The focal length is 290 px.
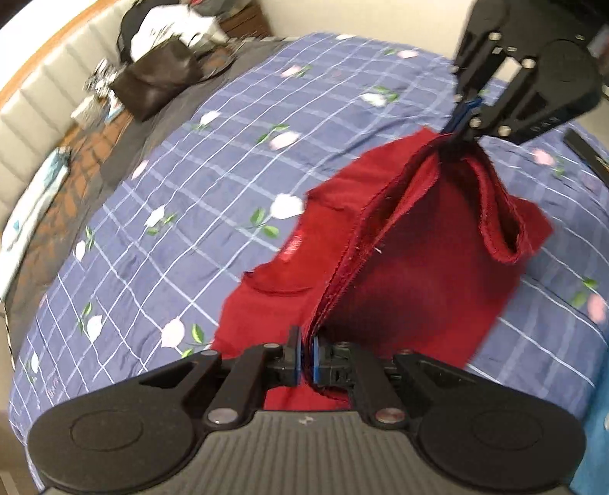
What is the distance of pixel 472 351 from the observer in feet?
0.914

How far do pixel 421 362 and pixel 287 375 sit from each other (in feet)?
0.156

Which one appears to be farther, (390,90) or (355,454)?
(390,90)

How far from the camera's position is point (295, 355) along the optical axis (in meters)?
0.104

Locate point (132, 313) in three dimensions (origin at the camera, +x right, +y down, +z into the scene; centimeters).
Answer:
(-29.3, 10.8, 41.4)

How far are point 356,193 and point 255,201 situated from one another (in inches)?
6.34

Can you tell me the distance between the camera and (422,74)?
52.2 cm

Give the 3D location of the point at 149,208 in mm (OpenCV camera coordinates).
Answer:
(-311, -82, 511)

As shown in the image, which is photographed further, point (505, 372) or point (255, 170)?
point (255, 170)

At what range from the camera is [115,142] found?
0.799m

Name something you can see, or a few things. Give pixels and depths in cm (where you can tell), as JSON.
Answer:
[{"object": "small dark red shirt", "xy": [420, 266]}, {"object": "brown handbag", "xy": [154, 82], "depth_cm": 72.8}, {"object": "red label", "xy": [293, 243], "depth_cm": 40.1}, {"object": "padded headboard", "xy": [31, 100]}]

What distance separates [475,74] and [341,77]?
0.492 metres

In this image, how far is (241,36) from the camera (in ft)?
4.681

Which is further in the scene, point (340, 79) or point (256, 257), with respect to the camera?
point (340, 79)

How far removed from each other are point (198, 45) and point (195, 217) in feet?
2.719

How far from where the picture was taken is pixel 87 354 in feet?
1.300

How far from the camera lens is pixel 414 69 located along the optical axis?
1.739 ft

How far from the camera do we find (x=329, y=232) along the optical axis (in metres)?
0.393
